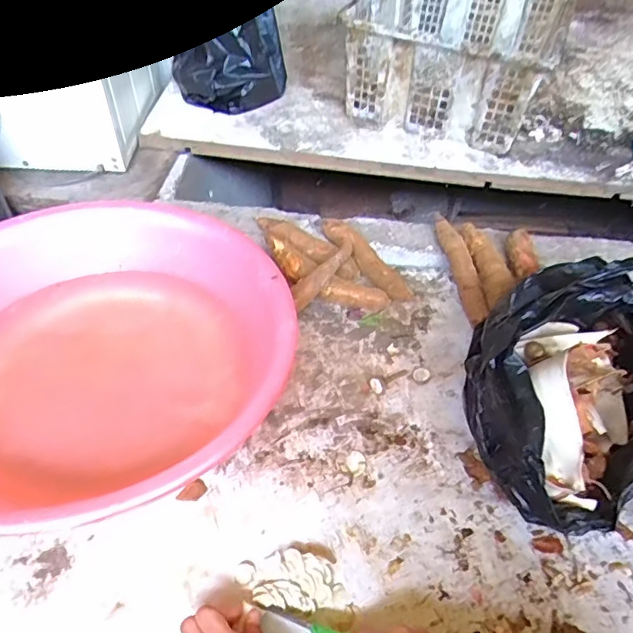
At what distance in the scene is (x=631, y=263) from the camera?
23.11 inches

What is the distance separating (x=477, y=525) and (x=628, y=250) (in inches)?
19.80

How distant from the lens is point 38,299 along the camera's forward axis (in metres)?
0.655

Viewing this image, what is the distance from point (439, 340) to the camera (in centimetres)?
68.9

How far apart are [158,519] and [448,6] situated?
118.2 cm

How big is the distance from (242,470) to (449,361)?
0.937ft

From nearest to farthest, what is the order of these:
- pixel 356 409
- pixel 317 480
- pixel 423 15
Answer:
pixel 317 480 → pixel 356 409 → pixel 423 15

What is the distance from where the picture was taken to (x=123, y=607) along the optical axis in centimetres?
44.9

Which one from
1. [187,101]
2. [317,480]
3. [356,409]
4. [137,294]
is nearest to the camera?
[317,480]

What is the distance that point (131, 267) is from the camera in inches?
27.25

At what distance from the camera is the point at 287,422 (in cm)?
59.3

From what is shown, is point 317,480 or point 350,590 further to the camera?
point 317,480

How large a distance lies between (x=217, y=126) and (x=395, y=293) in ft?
1.513

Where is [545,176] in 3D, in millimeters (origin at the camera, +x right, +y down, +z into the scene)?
(378, -228, 900)

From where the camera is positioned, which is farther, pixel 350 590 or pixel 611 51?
pixel 611 51

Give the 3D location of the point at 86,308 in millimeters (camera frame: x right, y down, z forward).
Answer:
(-286, -9, 666)

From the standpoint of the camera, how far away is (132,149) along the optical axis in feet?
2.896

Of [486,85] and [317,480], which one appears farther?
[486,85]

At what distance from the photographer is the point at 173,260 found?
686 millimetres

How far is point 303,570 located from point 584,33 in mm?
1400

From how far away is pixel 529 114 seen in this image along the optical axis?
3.407 ft

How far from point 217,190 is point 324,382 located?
61.7cm

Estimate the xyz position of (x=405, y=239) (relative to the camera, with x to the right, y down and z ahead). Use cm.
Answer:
(13.4, -11.4, 81.0)
